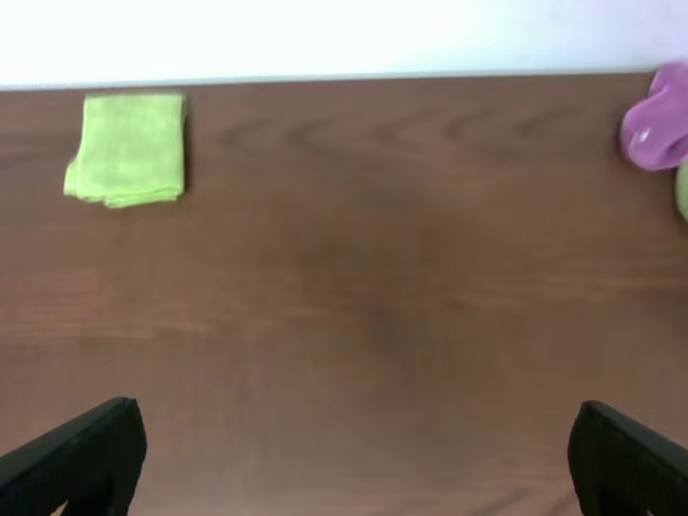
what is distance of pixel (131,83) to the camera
Approximately 25.0in
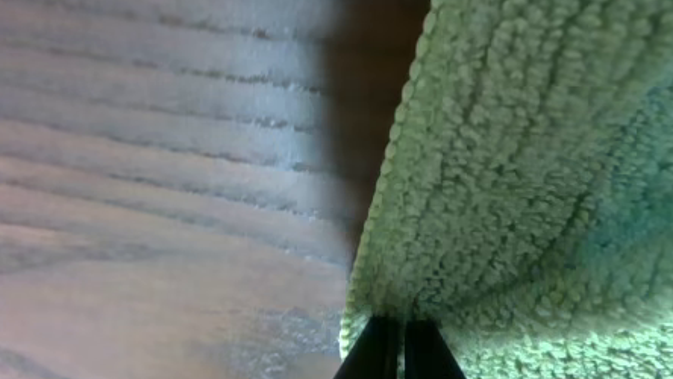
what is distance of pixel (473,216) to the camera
Approximately 2.9in
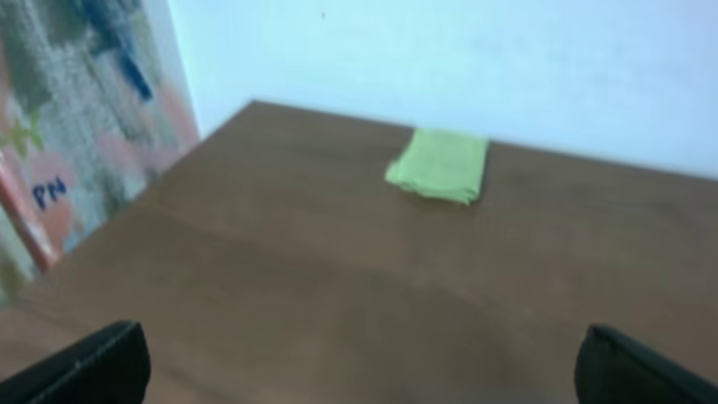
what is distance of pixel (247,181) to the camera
Approximately 28.3in
